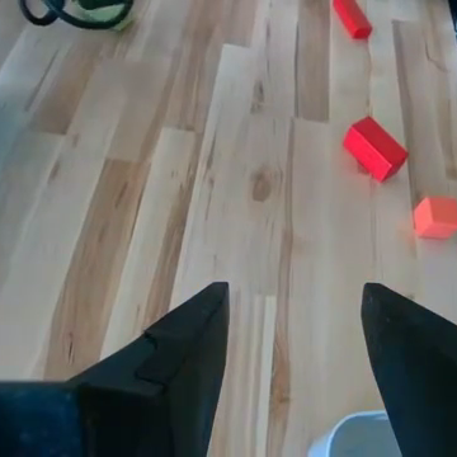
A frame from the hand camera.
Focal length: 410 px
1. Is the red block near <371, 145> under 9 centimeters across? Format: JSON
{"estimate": true}
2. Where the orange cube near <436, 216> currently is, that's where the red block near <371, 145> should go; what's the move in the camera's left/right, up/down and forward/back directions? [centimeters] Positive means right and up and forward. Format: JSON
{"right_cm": 5.2, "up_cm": -7.3, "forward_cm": -3.2}
